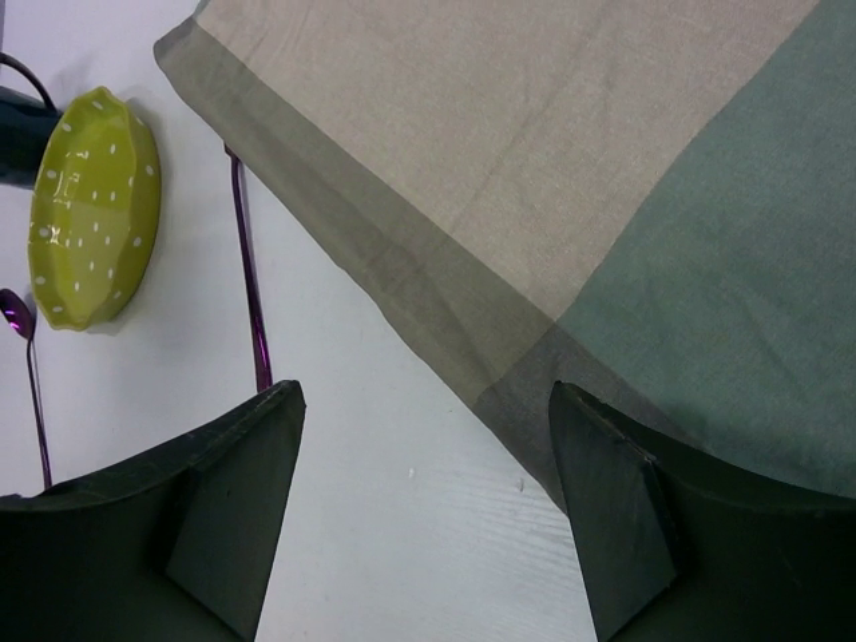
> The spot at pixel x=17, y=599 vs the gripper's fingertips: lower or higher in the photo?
lower
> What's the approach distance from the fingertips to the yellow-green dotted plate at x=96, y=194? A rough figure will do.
27 centimetres
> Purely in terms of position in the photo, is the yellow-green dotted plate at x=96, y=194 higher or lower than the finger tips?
higher
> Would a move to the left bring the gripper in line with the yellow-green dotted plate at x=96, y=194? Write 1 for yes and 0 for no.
1
